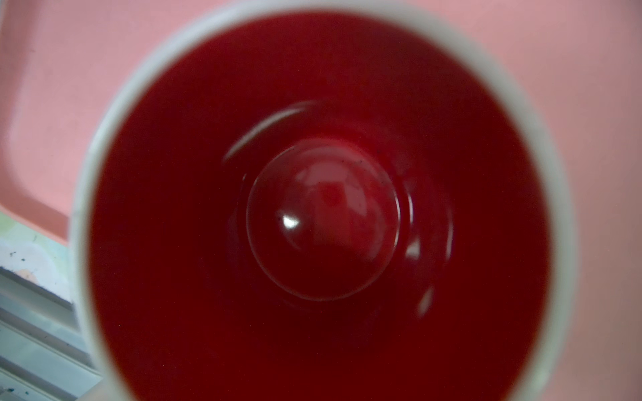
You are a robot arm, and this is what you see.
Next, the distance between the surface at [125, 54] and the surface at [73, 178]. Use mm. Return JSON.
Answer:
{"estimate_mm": 71}
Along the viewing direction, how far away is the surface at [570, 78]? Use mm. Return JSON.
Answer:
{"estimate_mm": 103}
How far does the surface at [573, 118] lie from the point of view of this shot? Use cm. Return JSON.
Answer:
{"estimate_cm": 10.4}
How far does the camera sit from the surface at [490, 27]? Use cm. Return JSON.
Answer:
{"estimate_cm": 10.4}
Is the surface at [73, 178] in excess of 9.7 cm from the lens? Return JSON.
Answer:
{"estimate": true}
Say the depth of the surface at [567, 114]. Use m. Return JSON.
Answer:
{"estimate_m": 0.104}
